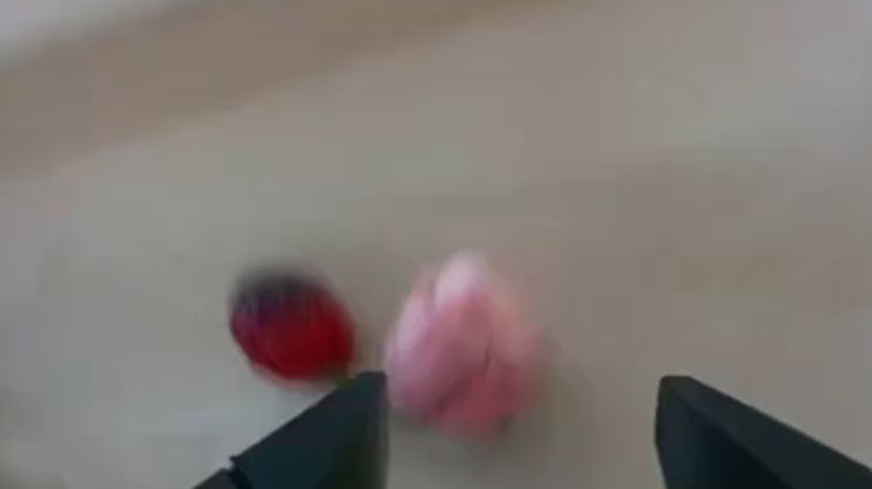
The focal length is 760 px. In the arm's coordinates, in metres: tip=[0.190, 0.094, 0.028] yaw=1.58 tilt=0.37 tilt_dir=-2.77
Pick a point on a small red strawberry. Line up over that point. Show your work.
Small red strawberry: at (290, 320)
Spot straight below the gripper: (533, 375)
Gap right in the picture ≈ -0.046 m
Gap up in the picture ≈ 0.010 m
Picture right, in the arm's axes = (cos(yaw), sin(yaw)) = (cos(1.58), sin(1.58)) = (-0.009, 1.000)
Picture up, in the arm's axes = (-sin(yaw), cos(yaw)) = (-1.000, -0.009)
Move = gap right × picture right + gap up × picture up = -0.046 × (-0.009, 1.000) + 0.010 × (-1.000, -0.009) = (-0.010, -0.046) m
Goal = tip + move = (0.190, 0.094) + (-0.010, -0.046) = (0.180, 0.048) m
Distance to move = √((-0.010)² + (-0.046)²) = 0.047 m
Already lined up (within 0.02 m)? 0.047 ≥ 0.02, so no
